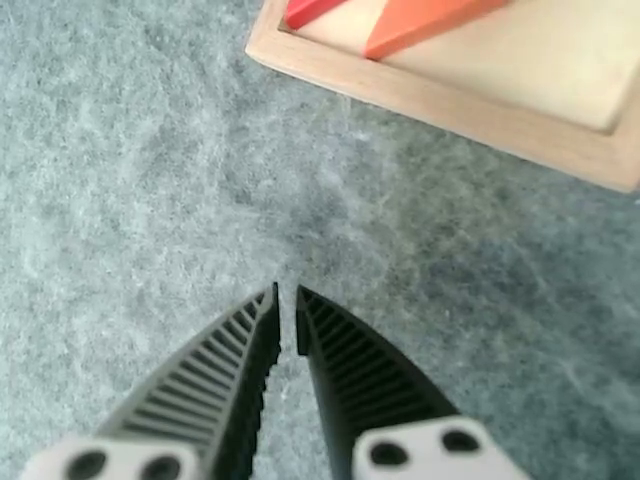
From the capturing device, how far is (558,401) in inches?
4.61

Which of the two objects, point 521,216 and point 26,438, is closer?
point 521,216

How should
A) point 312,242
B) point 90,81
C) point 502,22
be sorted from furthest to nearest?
point 90,81 > point 312,242 > point 502,22

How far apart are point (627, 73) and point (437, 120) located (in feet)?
0.152

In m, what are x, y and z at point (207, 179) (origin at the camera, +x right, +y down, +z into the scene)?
(-0.041, -0.025, 0.166)

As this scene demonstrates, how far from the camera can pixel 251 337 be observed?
0.104 m

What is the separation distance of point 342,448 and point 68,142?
0.603 feet

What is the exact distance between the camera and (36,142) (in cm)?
20.6

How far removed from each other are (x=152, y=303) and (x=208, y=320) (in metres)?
0.027

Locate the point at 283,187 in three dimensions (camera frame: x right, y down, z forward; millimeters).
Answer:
(-12, -20, 153)

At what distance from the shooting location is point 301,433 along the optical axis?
0.145 m

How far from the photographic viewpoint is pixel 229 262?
0.527ft

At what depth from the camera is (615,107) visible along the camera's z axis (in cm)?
11.3

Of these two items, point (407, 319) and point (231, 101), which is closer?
point (407, 319)

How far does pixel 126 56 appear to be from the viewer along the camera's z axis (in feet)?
0.609

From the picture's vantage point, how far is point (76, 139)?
0.642 ft

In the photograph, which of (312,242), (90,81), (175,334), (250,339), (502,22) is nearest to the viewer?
(250,339)

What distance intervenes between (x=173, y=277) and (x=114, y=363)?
0.045 meters

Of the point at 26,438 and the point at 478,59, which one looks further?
the point at 26,438

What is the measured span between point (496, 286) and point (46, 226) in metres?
0.187

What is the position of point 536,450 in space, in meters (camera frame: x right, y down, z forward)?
(0.057, 0.053, 0.119)

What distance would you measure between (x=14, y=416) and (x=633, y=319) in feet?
0.796

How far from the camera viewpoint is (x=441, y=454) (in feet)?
0.222
